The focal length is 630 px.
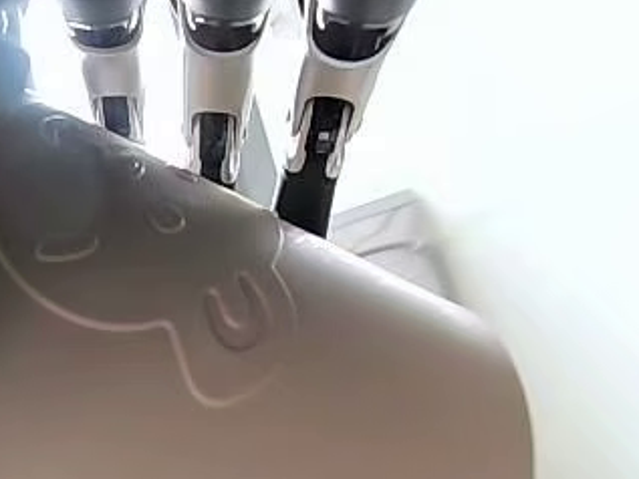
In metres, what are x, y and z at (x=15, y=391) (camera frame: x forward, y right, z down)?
(0.073, -0.038, 0.019)

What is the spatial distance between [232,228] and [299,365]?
0.023 metres

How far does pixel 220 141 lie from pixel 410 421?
0.090 metres

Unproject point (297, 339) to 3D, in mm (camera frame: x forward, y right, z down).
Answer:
(96, -3, 15)

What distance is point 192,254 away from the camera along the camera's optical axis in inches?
3.64

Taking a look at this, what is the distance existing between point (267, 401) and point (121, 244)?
1.19 inches

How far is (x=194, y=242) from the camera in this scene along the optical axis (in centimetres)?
9.4

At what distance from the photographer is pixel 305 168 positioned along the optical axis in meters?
0.150

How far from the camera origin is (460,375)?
110 mm

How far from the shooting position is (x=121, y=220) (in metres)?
0.090

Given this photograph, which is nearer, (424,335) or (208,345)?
(208,345)

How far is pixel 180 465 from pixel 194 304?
0.022 m

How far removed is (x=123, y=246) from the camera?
0.288 ft

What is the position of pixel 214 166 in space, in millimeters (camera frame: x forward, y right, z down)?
(168, -27, -20)

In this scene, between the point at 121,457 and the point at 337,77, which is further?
the point at 337,77

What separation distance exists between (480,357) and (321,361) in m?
0.032

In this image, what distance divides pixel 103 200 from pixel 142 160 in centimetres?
1.2

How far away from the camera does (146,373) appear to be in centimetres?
8.1

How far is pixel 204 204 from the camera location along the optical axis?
10.0 centimetres

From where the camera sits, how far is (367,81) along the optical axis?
0.433 ft
